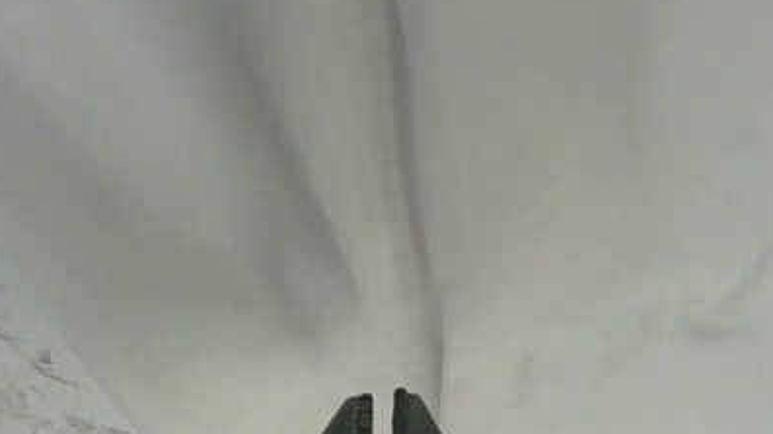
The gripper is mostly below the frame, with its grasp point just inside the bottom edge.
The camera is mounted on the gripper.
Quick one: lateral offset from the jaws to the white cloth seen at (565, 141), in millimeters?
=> right: 36 mm
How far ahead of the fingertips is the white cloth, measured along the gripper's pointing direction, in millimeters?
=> approximately 39 mm
